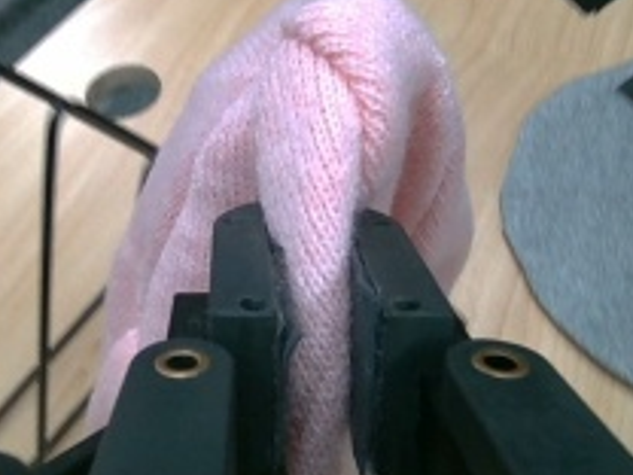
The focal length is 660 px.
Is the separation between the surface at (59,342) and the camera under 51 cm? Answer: yes
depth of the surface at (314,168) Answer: 9.5 cm
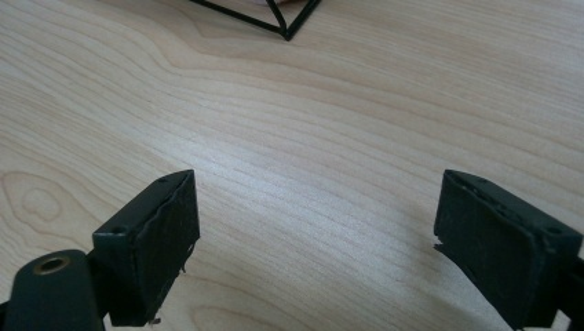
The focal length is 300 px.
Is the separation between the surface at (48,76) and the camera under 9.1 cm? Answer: no
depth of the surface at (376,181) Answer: 12.3 cm
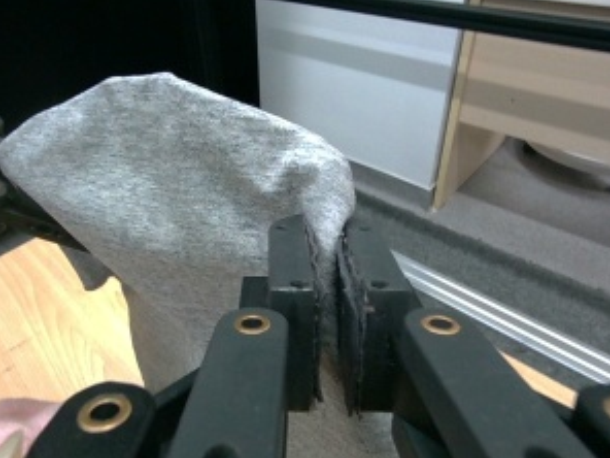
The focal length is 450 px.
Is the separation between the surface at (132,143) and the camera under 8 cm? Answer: no
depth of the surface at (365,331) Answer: 7.8 cm
